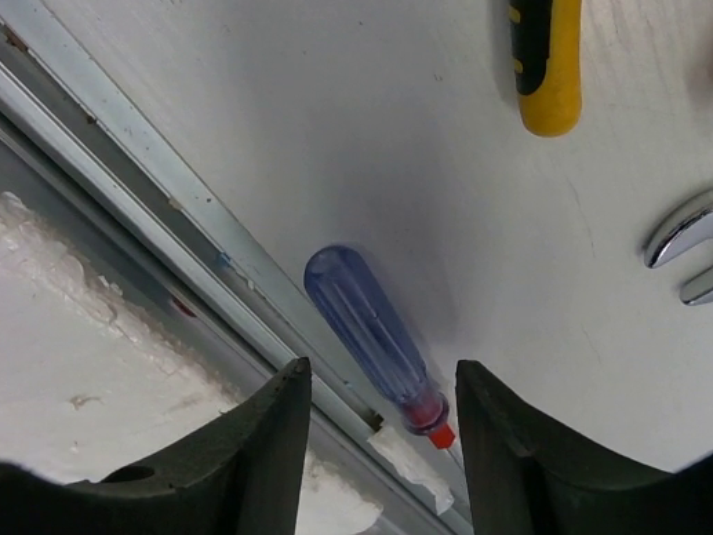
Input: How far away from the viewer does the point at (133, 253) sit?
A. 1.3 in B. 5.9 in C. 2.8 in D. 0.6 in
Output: B
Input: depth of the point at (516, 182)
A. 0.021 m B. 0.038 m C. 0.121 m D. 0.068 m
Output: C
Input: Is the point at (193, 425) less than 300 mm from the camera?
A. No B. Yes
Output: B
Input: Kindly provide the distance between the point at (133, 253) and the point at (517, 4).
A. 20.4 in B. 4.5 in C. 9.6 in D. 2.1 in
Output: B
